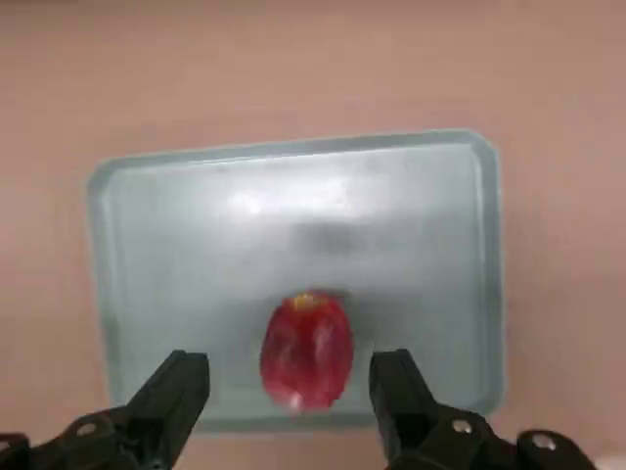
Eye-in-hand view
Q1. Could you tell me whether the gray tray would fit into a gap 10 cm wide? Reply YES or NO.
A1. NO.

Q2. What's the biggest dimension of the gray tray? Round it.
A2. 36 cm.

Q3. Who's farther from the camera here, the gray tray or the red apple?
A3. The gray tray.

